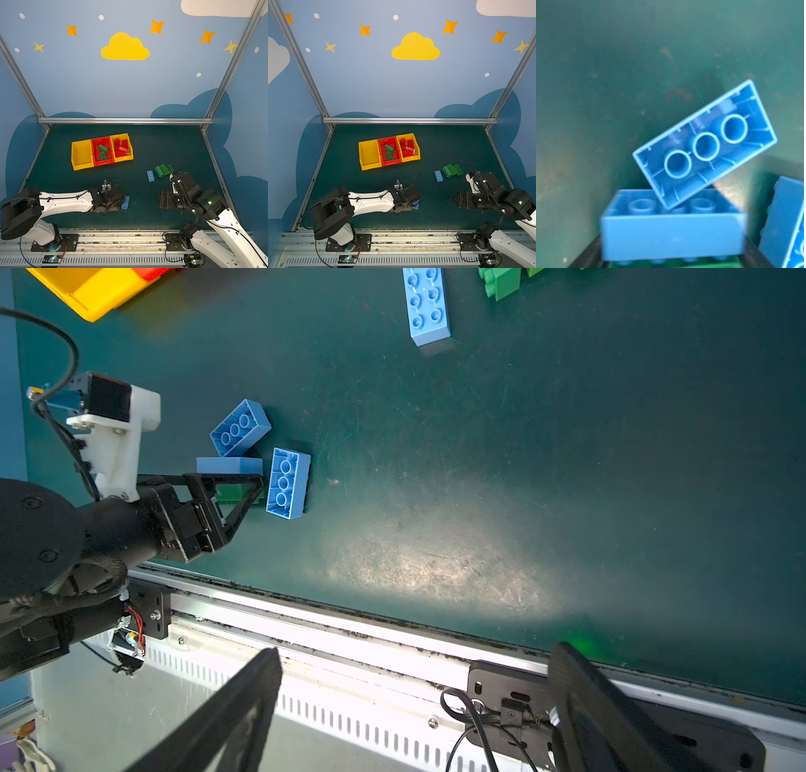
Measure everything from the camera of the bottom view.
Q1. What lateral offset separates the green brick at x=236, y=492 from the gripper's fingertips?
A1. Roughly 0.177 m left for the green brick at x=236, y=492.

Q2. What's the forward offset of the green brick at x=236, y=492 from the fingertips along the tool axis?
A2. Close to 0.217 m.

